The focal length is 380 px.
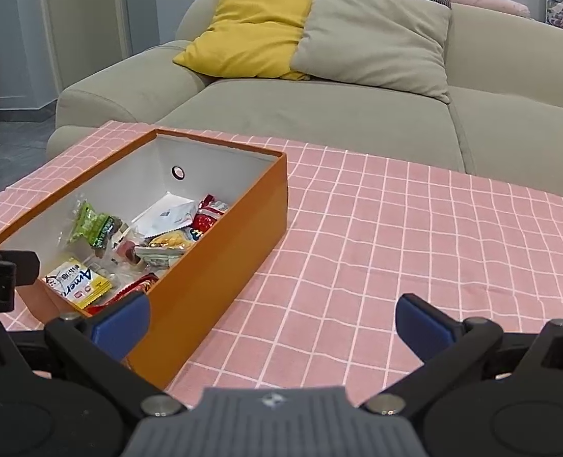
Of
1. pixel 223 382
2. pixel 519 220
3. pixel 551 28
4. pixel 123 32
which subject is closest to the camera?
pixel 223 382

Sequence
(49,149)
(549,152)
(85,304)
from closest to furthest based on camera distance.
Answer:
1. (85,304)
2. (549,152)
3. (49,149)

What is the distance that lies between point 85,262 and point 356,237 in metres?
0.35

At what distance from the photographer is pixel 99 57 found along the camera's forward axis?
2.48 metres

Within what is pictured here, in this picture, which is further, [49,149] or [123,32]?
[123,32]

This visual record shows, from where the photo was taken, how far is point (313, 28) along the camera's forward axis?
3.241 feet

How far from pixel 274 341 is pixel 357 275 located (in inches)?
5.35

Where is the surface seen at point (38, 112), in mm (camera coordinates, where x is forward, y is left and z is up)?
(2017, 1560, 727)

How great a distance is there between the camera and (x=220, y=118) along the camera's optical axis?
0.85 metres

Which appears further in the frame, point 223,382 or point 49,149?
point 49,149

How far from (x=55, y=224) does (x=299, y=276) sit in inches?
11.93

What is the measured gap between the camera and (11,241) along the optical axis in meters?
0.35

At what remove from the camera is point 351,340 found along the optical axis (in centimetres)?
38.1

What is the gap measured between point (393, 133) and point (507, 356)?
754 millimetres

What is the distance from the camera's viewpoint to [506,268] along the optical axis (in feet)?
1.46

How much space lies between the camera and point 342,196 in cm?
58.5

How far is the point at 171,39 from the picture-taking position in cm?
158.7

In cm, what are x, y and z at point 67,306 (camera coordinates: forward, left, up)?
(28.0, 17.8, -6.8)

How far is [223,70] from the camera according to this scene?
3.495ft

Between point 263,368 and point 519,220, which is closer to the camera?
point 263,368

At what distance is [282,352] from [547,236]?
445 millimetres

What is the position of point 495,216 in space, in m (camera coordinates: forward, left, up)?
(0.537, -0.338, 0.015)

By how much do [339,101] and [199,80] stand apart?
47.0 centimetres
